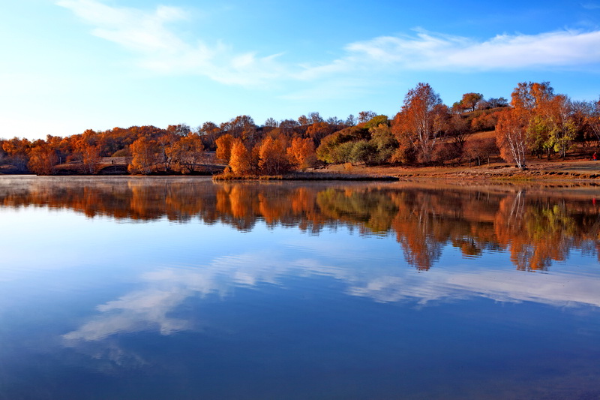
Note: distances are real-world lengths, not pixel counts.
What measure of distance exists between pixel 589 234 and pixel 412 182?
39164mm

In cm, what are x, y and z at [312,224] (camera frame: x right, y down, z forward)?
(49, 96, 1800)

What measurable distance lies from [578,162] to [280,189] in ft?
132

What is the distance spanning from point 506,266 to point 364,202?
1791cm

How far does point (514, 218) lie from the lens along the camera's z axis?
19938 millimetres

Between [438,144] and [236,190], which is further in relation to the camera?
[438,144]

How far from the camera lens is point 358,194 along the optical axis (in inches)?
1384

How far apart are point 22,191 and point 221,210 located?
26.4 m

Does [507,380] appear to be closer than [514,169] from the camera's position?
Yes

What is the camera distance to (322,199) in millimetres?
30484

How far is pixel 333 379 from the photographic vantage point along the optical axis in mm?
5055

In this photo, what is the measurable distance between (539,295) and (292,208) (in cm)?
1663

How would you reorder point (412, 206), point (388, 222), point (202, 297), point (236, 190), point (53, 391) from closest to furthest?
point (53, 391) < point (202, 297) < point (388, 222) < point (412, 206) < point (236, 190)

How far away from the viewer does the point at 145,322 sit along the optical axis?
671 centimetres

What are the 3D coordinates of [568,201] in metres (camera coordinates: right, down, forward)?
(16.65, 0.09, 28.00)

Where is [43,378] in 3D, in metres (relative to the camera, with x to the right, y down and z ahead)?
(-2.87, 1.99, 5.05)

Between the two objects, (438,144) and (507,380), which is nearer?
(507,380)

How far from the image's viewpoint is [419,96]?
2724 inches

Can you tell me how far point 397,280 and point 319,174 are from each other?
188 ft

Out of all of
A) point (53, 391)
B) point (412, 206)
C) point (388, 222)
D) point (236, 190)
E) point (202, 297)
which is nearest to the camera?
point (53, 391)

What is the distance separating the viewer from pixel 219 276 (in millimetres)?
9531

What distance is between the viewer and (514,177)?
2176 inches

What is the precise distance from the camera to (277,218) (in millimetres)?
19859
